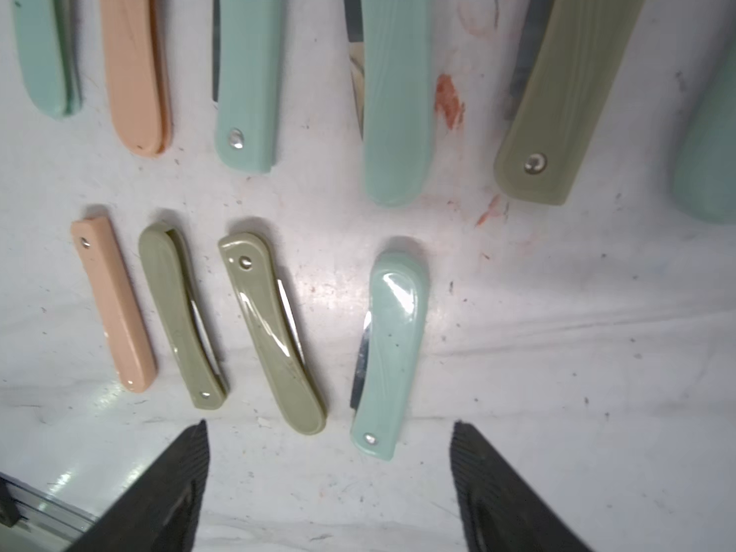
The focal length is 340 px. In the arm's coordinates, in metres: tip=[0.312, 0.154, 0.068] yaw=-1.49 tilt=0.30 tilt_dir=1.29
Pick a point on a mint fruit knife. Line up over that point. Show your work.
Mint fruit knife: pixel (394, 342)
Spot straight below the gripper: (363, 338)
Error right in the picture: about 0.013 m
Error up in the picture: about 0.005 m
Picture right, in the arm's axes = (cos(yaw), sin(yaw)) = (cos(-1.49), sin(-1.49)) = (0.081, -0.997)
Picture up, in the arm's axes = (-sin(yaw), cos(yaw)) = (0.997, 0.081)
Move = error right * picture right + error up * picture up = 0.013 * (0.081, -0.997) + 0.005 * (0.997, 0.081) = (0.006, -0.013) m
Target = tip + move = (0.312, 0.154) + (0.006, -0.013) = (0.318, 0.141) m
Distance to move = sqrt(0.006^2 + (-0.013)^2) = 0.014 m
Lined up before the move (within 0.02 m)? 0.014 < 0.02, so yes
